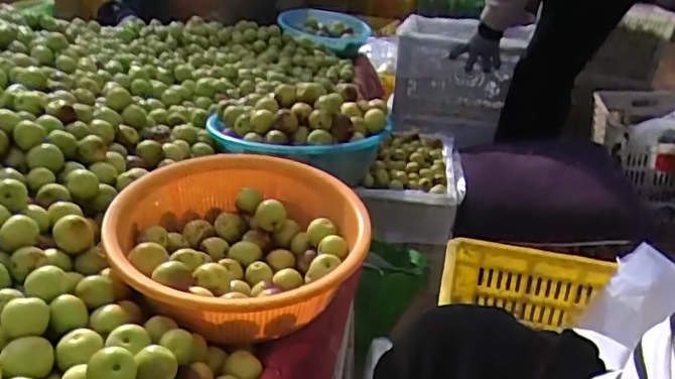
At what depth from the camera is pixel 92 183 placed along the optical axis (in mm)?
676

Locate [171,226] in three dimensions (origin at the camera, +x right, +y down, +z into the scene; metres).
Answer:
(-0.207, 0.046, 0.728)

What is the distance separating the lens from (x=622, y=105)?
183.9cm

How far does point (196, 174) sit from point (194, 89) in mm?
556

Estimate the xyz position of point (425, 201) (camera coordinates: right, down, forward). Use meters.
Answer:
(0.190, 0.025, 1.253)

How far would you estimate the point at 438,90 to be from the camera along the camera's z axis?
1.609 meters

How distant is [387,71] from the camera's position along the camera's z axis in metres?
2.080

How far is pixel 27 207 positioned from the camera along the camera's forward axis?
594 millimetres

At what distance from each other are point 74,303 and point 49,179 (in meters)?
0.218

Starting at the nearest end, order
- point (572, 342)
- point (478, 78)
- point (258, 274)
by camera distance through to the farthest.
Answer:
point (572, 342) → point (258, 274) → point (478, 78)

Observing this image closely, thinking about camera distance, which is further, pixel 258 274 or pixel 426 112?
pixel 426 112

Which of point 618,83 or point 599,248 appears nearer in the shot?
point 599,248

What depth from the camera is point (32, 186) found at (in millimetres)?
653

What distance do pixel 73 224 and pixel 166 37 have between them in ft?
4.476

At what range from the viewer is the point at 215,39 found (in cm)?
214.8

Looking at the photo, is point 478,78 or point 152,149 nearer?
point 152,149

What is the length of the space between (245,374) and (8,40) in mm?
860

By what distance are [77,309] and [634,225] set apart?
1424mm

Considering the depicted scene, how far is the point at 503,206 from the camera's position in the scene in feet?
4.413

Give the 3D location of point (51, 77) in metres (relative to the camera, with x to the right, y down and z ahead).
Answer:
(-0.472, -0.186, 0.961)

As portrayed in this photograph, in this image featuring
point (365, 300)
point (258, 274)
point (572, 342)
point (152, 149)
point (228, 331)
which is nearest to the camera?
point (572, 342)

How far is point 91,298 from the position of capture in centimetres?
54.7

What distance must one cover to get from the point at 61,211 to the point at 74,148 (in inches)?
5.68
